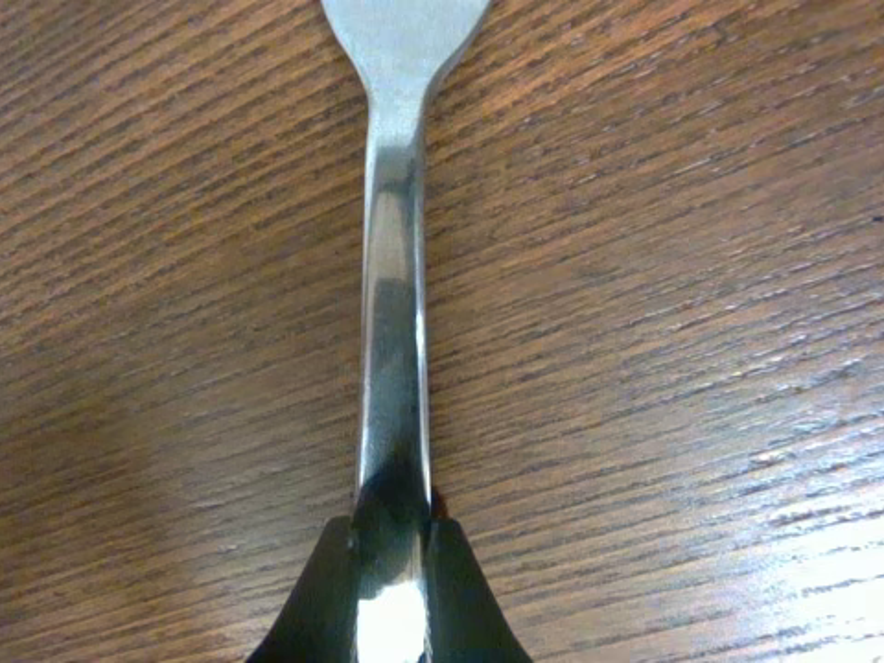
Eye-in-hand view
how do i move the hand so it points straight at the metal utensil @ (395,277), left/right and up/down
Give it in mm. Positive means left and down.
[-1, -42]

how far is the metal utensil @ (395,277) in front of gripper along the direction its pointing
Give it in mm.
10

